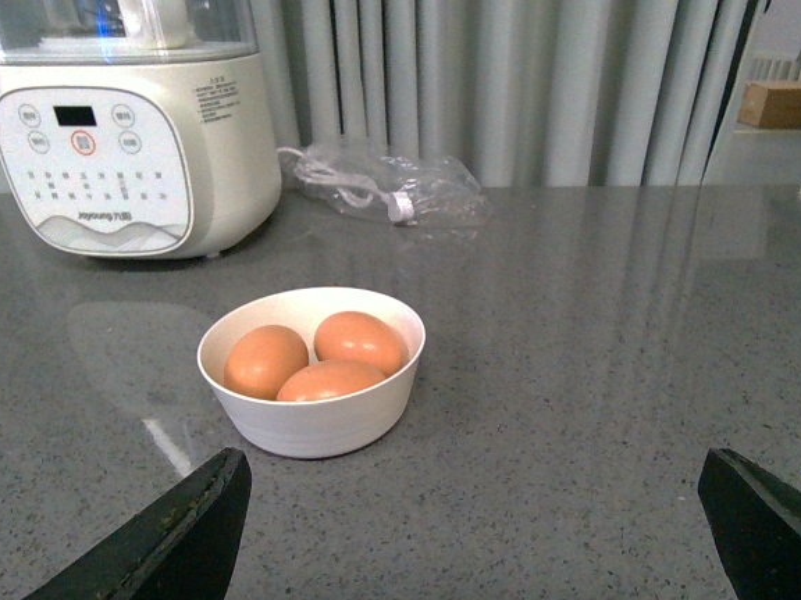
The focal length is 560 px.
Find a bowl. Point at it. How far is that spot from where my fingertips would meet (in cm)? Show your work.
Where the fingertips would meet: pixel (463, 464), depth ≈ 10.0 cm
Bowl: pixel (321, 429), depth ≈ 25.3 cm
Forward = object depth − fingertip depth = 25.3 − 10.0 = 15.3 cm
Right of the fingertips ≈ -5.3 cm
Down from the fingertips ≈ 1.9 cm
Straight-line distance = √(forward² + right² + down²) = √(15.3² + (-5.3)² + 1.9²) = 16.3 cm
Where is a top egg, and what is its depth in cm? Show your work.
Location: (349, 336)
Edge pixels: (317, 330), (406, 352)
Apparent span = √((406 − 317)² + (352 − 330)²) = 92 px
Real span ≈ 5.2 cm
Depth = focal length × real span ÷ apparent span = 560 × 5.2 ÷ 92 = 31.7 cm
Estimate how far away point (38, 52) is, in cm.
40.0
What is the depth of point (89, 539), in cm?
23.5
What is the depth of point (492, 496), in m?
0.254
